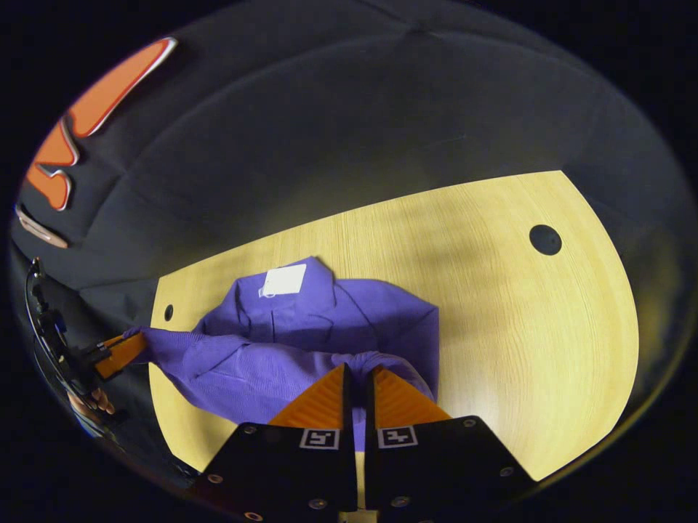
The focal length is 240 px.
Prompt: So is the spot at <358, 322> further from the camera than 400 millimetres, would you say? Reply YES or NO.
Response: NO

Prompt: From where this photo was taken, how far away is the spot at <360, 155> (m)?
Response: That's 0.249 metres.

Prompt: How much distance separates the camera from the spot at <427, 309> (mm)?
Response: It's roughly 278 millimetres from the lens.

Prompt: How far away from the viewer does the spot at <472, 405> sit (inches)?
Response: Its depth is about 7.9 inches.

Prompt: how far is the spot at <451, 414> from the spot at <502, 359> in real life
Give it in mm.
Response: Around 98 millimetres, point to point.

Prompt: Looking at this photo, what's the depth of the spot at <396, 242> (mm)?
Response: Around 349 millimetres.

